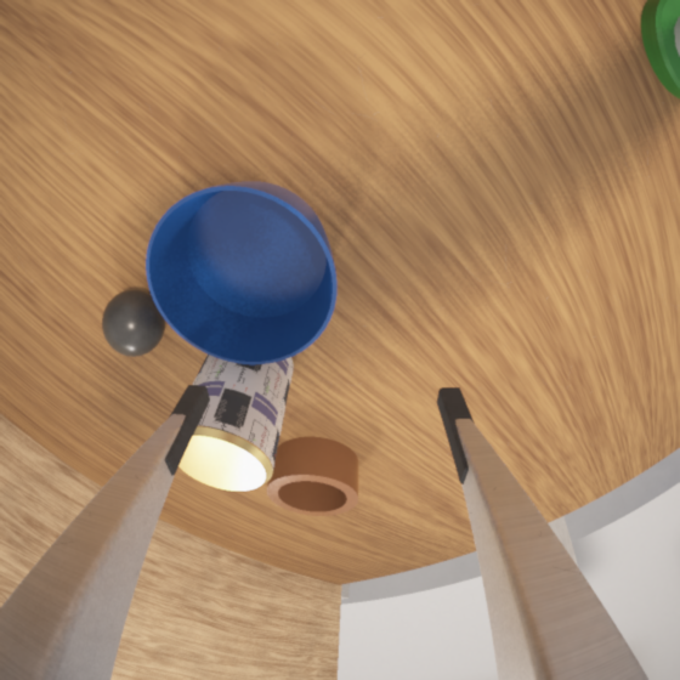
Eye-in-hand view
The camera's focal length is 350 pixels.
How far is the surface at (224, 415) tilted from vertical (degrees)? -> 0 deg
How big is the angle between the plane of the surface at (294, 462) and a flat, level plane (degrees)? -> 90 deg
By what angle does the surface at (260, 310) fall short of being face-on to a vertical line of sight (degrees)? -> 0 deg
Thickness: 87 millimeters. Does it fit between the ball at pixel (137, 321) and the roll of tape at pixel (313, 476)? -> Yep
